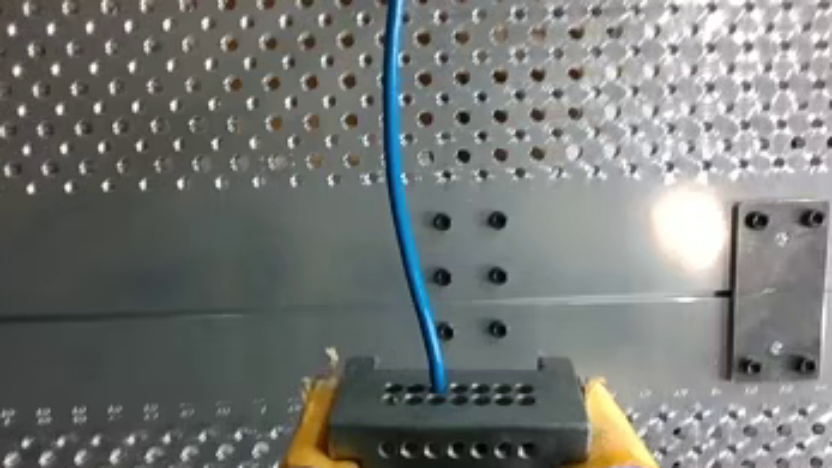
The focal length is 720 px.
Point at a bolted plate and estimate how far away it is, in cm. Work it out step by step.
Position in the image: (778, 289)
Opposite edges: (773, 379), (781, 202)
Apparent span = √((781 - 773)² + (379 - 202)²) = 177 px
Real span ≈ 9.9 cm
Depth = focal length · real span / apparent span = 720 · 9.9 / 177 = 40.3 cm
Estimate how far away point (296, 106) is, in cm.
38.3
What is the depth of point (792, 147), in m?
0.392
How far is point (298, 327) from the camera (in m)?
0.402
